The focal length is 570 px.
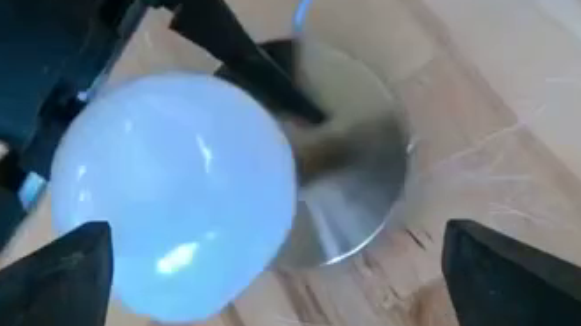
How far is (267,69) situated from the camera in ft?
0.711

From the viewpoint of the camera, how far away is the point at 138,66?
335mm

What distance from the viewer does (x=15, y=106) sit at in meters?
0.144

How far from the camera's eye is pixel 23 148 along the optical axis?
0.492 ft

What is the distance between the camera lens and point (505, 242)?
9.4 centimetres

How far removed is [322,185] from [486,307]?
16.1 centimetres

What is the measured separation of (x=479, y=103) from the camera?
0.263 meters

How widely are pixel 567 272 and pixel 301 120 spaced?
170 mm

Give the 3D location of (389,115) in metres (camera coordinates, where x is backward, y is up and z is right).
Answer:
(-0.250, 0.020, 0.041)

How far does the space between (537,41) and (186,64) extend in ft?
0.583

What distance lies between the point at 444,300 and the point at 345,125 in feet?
0.279

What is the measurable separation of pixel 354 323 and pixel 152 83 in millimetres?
168

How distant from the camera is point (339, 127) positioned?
254 millimetres

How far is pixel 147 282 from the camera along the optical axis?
0.128 meters

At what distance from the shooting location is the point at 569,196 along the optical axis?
24.4 cm

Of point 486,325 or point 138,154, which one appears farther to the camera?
point 138,154

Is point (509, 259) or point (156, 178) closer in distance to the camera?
point (509, 259)

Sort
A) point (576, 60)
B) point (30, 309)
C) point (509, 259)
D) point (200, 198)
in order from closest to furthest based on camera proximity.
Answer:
point (30, 309)
point (509, 259)
point (200, 198)
point (576, 60)

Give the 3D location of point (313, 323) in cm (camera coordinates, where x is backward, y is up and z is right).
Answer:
(-27.0, -7.4, 1.0)

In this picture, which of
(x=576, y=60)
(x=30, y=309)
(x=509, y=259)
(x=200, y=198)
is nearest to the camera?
(x=30, y=309)

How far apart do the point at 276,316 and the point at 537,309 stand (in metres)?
0.204

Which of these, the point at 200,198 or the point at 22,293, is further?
the point at 200,198

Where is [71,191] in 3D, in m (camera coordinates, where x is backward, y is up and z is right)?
(-0.132, -0.007, -0.052)
